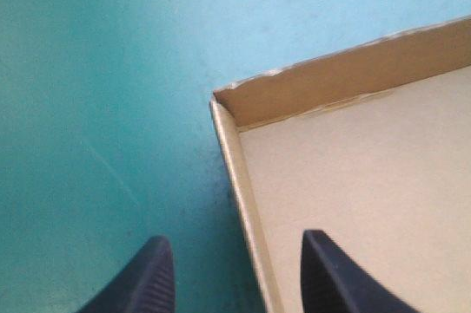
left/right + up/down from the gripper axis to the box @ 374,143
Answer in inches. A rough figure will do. 4 inches to the right and 1 inch down
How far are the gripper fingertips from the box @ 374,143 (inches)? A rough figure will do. around 8 inches
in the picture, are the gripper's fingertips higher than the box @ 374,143 no
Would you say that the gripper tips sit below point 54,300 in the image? no
